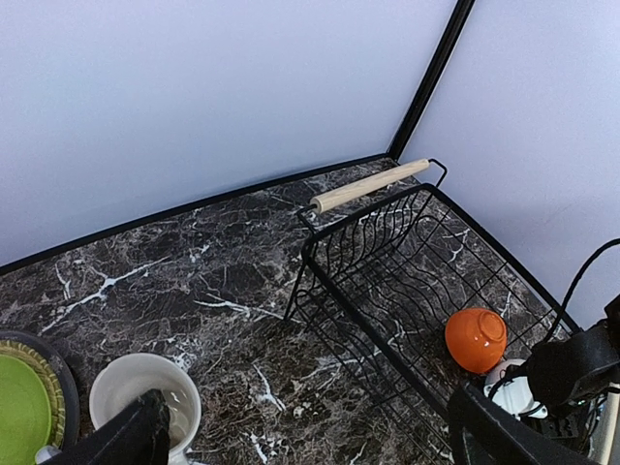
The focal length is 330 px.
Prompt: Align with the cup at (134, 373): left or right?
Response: Left!

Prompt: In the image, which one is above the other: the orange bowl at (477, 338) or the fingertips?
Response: The orange bowl at (477, 338) appears above the fingertips in the image.

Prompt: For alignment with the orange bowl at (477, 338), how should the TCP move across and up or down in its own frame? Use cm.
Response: You'd move 25.9 cm to the right and 23.4 cm down.

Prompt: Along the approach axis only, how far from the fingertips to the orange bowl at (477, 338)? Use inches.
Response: 10.8 in from the fingertips.

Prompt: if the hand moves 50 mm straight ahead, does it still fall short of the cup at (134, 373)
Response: yes

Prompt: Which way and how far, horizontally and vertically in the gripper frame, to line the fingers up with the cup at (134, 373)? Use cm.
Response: In the tool frame, pointing the fingers straight at the cup at (134, 373) calls for a shift of 15.3 cm to the left and 12.9 cm down.

